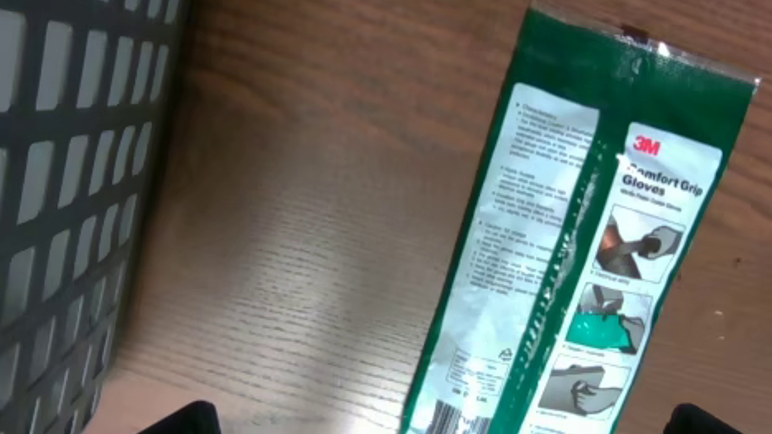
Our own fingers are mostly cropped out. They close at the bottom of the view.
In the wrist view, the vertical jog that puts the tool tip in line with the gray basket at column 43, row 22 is 62 mm up.
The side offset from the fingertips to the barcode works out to 13 mm right.
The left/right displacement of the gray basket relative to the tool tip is 109 mm left.
